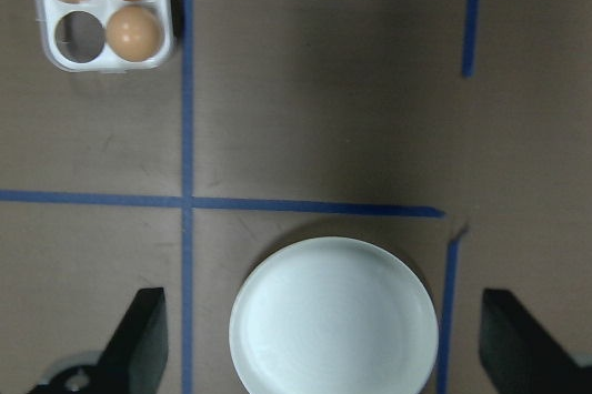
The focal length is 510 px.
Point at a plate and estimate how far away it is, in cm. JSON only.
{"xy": [334, 320], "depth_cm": 46.7}
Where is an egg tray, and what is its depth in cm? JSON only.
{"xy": [102, 3], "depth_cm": 40.2}
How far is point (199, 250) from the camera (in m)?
0.463
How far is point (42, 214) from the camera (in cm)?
45.9
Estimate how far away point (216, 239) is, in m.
0.461
